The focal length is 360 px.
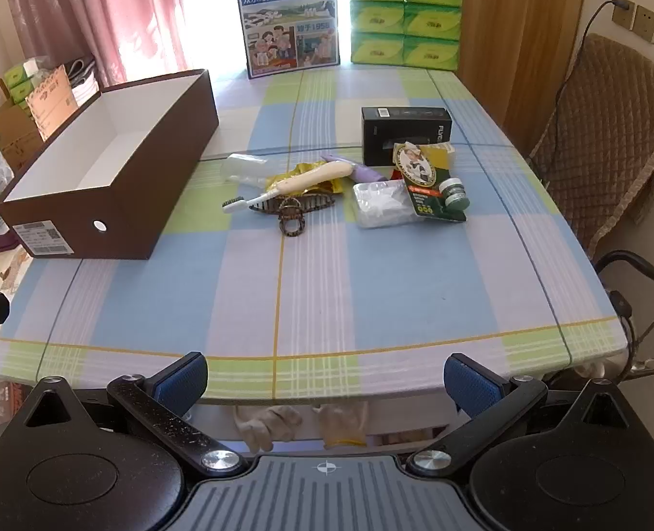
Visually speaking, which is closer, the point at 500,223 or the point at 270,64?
the point at 500,223

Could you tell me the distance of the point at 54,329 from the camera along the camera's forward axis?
1.134ft

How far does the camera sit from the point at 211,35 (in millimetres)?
1476

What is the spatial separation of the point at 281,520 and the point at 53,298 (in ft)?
1.598

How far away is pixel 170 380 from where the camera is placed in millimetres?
100

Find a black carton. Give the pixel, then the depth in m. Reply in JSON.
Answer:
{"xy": [407, 136], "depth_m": 0.475}

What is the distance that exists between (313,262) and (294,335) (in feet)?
0.302

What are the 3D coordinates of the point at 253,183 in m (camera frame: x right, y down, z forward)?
(-0.103, -0.116, 0.496)

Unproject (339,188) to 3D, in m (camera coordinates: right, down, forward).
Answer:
(0.016, -0.100, 0.469)

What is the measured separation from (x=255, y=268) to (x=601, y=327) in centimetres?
40.3

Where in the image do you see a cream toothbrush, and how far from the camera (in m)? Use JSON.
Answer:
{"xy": [293, 184], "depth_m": 0.439}

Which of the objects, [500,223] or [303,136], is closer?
[500,223]

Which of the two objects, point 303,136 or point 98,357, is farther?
point 303,136

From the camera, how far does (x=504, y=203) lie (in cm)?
45.4

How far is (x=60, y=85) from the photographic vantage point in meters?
1.045

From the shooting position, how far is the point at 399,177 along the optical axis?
0.473 metres

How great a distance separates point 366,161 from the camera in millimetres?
509

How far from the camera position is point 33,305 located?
1.214 ft

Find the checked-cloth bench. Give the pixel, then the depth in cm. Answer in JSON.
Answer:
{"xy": [376, 283], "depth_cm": 37.8}

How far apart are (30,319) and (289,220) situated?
0.376m
